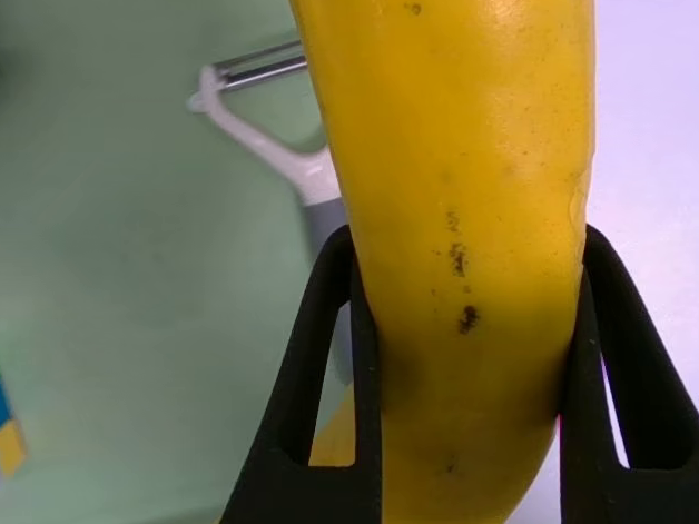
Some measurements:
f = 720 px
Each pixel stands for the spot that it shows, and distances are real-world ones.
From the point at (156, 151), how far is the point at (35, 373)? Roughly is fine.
~10 cm
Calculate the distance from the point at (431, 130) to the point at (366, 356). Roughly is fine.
About 3 cm.
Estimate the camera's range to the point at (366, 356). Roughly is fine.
Somewhere near 10 cm.
